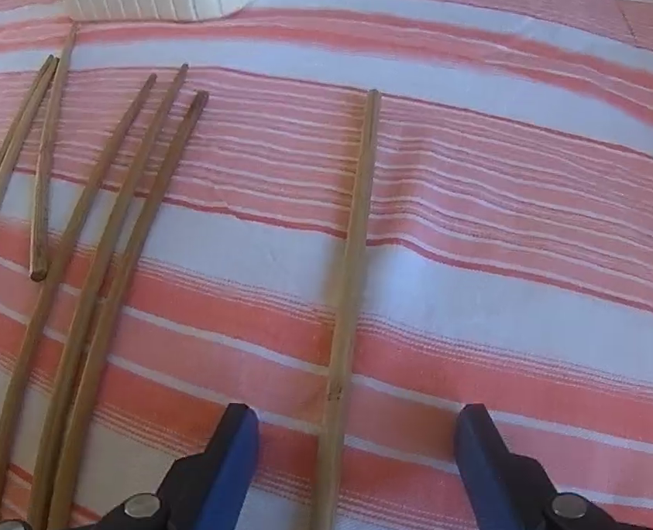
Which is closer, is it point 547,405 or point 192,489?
point 192,489

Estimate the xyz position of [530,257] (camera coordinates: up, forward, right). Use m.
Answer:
(0.003, 0.148, 0.067)

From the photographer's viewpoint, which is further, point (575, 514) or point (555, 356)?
point (555, 356)

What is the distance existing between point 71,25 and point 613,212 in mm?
357

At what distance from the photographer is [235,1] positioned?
0.26 m

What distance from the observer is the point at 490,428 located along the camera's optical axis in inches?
3.96

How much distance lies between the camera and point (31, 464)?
0.381ft

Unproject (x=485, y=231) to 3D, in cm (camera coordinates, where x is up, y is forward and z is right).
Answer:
(1.2, 15.4, 5.3)

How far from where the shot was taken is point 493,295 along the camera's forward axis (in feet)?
0.46

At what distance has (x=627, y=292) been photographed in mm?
137

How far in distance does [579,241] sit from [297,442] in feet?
0.38

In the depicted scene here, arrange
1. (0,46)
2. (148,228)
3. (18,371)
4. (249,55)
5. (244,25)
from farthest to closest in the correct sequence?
(0,46)
(244,25)
(249,55)
(148,228)
(18,371)

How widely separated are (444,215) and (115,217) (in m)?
0.12

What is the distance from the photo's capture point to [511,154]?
0.17 m

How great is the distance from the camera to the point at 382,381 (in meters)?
0.13

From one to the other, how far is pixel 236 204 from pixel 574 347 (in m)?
0.12

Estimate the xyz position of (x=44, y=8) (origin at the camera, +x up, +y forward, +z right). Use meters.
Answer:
(0.227, 0.318, -0.249)

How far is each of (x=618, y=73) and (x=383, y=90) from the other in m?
0.13

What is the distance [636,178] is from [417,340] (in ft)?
0.40

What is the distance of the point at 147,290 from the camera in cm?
14.9

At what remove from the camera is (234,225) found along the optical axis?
16.2cm

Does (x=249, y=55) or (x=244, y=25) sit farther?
(x=244, y=25)

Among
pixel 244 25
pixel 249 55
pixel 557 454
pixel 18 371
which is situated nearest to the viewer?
pixel 557 454
